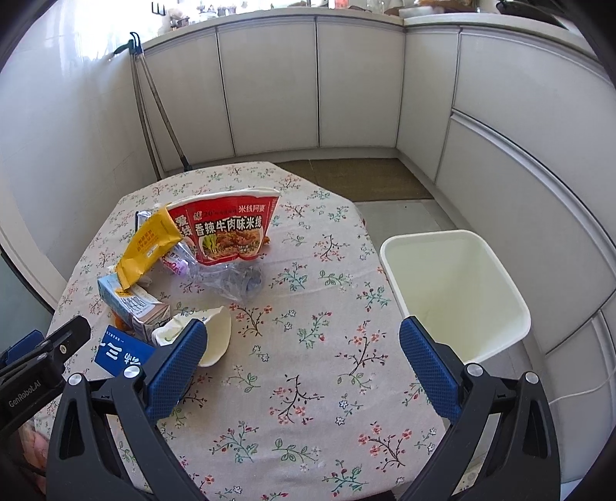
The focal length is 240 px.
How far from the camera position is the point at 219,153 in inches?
39.87

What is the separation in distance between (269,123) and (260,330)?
96.1 centimetres

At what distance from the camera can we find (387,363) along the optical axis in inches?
8.90

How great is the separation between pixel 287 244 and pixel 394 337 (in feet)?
0.67

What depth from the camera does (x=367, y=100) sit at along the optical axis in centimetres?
88.3

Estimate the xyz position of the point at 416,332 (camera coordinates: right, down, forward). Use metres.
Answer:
(0.049, 0.033, 0.091)

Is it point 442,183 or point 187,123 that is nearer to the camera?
point 442,183

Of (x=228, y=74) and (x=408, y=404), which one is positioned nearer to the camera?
(x=408, y=404)

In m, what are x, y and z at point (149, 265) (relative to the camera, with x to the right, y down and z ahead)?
(-0.210, 0.014, 0.274)

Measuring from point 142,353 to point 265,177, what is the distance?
0.42 metres

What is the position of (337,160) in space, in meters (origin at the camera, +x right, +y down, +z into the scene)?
(0.172, -0.471, 1.118)

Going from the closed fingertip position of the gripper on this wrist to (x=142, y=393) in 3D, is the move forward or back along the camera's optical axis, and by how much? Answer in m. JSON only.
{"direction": "back", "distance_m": 0.075}

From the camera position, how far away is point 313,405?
0.663 feet

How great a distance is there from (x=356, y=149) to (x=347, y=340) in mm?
1067

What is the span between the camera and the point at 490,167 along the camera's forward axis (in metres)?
0.49

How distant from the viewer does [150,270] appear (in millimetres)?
333

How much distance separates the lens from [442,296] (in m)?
0.46

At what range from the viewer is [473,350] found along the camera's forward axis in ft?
1.18

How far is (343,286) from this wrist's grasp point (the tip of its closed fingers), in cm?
17.9

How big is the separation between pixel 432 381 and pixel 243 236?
24.6 centimetres

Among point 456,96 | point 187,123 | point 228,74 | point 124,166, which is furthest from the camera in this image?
point 187,123

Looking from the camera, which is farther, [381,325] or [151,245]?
[151,245]

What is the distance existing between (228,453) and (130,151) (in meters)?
1.03

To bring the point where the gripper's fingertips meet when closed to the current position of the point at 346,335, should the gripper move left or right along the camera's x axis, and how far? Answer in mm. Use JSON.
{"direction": "right", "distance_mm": 48}

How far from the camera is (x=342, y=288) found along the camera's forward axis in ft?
0.98

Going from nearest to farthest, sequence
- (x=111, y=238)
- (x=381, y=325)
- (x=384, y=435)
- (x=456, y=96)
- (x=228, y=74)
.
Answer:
(x=384, y=435), (x=381, y=325), (x=111, y=238), (x=456, y=96), (x=228, y=74)

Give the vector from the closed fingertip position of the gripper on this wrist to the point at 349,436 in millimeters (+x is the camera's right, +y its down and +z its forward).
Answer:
(43, 137, 47)
